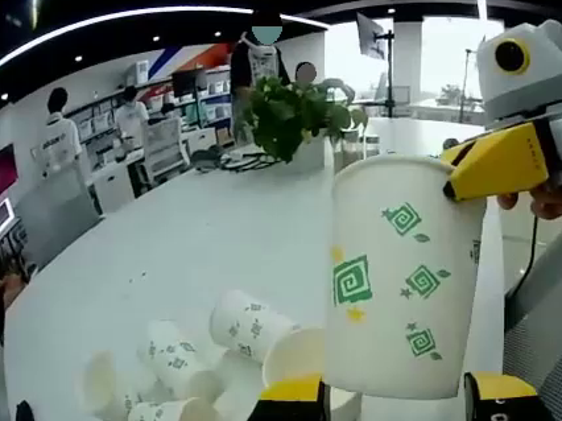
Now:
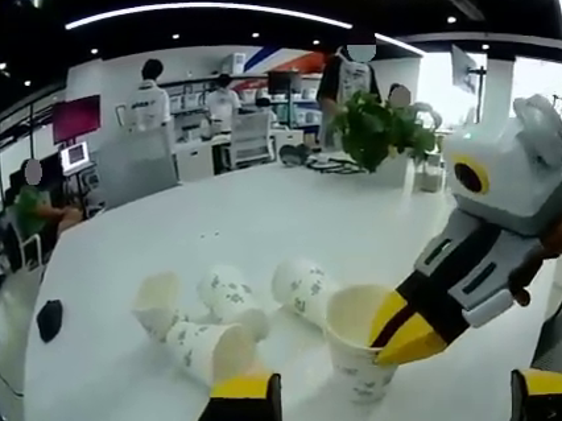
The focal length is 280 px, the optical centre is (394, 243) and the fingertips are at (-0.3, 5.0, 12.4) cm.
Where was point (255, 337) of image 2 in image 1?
[211, 398]
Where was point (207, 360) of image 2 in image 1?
out of view
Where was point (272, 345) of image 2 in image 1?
[231, 399]
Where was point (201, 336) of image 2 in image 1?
out of view
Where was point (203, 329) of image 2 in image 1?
[160, 412]
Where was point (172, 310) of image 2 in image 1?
[122, 399]
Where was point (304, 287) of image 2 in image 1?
[243, 330]
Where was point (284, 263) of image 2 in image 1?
[217, 306]
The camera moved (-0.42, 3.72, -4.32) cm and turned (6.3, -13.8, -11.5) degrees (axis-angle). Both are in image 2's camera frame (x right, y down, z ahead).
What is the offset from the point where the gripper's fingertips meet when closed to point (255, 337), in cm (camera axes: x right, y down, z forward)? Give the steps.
In image 1: (211, 398)
Lens distortion: too large to triangulate
Estimated depth ≈ 27.5 cm
Right of the camera ≈ -15.8 cm
Down from the camera ≈ 10.6 cm
From the fingertips = (right, down, depth) - fingertips = (-15.8, 10.6, 27.5) - (-0.3, 5.0, 12.4) = (-15.5, 5.6, 15.1) cm
Would closing now pinch that exact spot? no
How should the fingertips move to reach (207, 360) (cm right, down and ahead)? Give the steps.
In image 1: out of view, so can't triangulate
Estimated depth ≈ 18.2 cm
Right of the camera ≈ -15.8 cm
Down from the camera ≈ 10.0 cm
From the fingertips = (right, down, depth) - fingertips = (-15.8, 10.0, 18.2) - (-0.3, 5.0, 12.4) = (-15.5, 5.0, 5.8) cm
Would closing now pinch that exact spot? no
